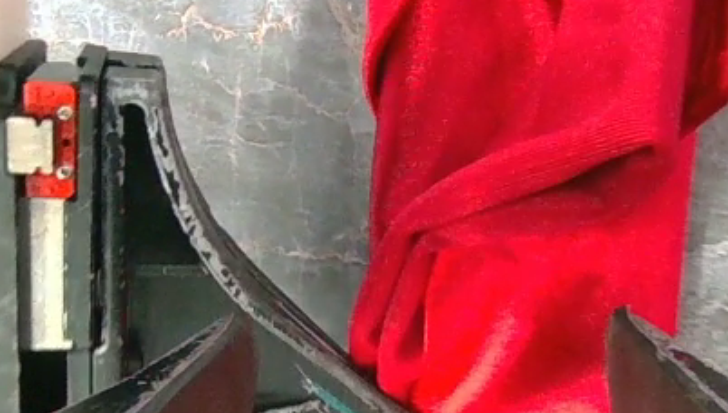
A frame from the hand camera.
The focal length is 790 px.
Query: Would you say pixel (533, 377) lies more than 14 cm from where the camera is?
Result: Yes.
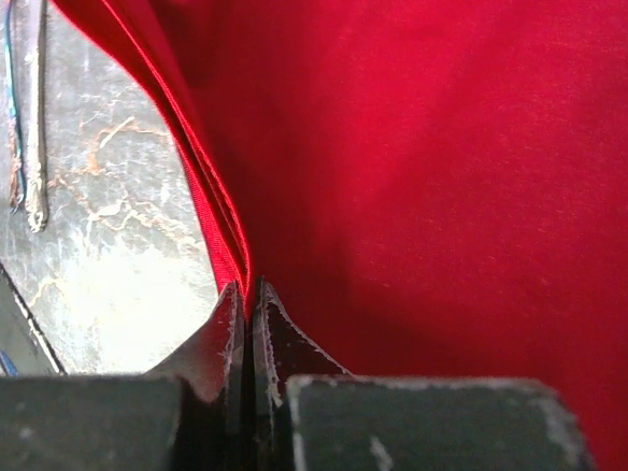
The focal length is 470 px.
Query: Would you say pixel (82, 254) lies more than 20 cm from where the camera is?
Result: Yes.
